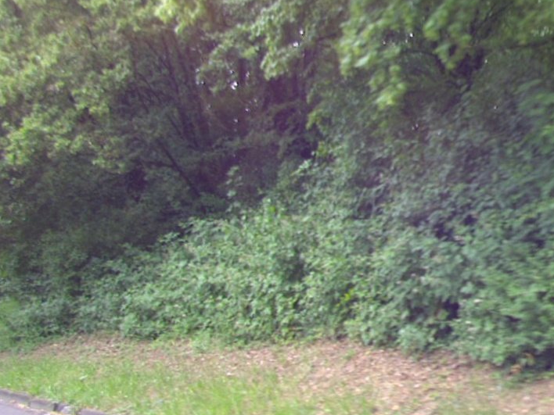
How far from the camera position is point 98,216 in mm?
22468

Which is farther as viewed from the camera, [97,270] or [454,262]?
[97,270]

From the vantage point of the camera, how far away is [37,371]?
14.8 metres

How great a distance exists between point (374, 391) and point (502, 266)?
186cm

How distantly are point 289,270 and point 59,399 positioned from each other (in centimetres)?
376

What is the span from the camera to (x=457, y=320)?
8.47 meters

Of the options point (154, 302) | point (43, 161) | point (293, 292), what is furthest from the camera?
point (43, 161)

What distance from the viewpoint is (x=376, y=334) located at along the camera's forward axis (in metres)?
9.04

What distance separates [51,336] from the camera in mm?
18781

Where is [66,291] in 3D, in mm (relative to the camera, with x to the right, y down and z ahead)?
(-4713, 1933, 19438)

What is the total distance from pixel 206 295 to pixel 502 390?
717 cm

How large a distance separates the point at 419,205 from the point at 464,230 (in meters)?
0.94

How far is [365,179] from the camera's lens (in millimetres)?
11368

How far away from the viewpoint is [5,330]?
67.4 feet

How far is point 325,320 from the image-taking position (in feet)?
35.3

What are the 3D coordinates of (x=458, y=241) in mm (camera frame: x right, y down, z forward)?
(2102, 364, 8974)

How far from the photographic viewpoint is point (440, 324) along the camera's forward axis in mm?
8310

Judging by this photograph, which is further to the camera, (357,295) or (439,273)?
(357,295)

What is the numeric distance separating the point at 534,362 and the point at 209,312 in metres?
6.14

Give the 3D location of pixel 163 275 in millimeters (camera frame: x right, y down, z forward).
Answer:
(-1969, 1216, 14788)

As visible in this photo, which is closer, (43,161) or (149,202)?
(43,161)

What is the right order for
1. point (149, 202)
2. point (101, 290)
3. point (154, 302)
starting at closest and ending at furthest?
point (154, 302)
point (101, 290)
point (149, 202)

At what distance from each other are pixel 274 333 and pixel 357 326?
1.55 meters
